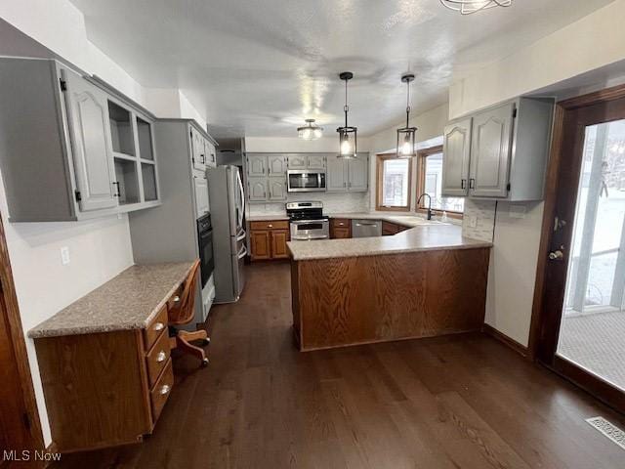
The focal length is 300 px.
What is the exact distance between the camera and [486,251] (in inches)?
113

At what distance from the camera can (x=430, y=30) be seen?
1930 millimetres

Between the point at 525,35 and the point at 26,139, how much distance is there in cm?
301

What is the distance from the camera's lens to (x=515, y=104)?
7.38 ft

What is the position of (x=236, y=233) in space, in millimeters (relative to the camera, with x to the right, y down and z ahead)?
(-964, -19, 3836)

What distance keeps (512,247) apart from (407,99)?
1.92 metres

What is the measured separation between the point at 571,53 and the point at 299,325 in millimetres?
2713

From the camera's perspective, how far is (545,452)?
163 centimetres

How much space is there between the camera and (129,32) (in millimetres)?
1894

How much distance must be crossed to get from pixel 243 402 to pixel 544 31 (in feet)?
10.4

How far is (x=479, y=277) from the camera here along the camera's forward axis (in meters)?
2.92

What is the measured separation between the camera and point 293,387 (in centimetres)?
221

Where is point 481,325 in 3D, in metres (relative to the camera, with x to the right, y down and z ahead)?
(1.69, 0.91, 3.01)

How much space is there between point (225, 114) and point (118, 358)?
3.25 m

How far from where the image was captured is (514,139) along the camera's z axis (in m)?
2.26

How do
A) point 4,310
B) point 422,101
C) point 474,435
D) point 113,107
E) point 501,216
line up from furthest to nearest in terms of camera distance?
point 422,101, point 501,216, point 113,107, point 474,435, point 4,310

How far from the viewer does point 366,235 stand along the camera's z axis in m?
5.36

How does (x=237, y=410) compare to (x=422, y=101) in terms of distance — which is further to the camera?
(x=422, y=101)

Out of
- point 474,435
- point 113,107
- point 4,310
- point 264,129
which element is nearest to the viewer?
point 4,310

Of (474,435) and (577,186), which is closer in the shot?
(474,435)

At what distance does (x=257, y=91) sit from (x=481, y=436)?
330 centimetres

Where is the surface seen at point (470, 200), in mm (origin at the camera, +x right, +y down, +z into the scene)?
(1613, -345, 3080)

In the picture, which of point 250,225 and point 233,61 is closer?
point 233,61
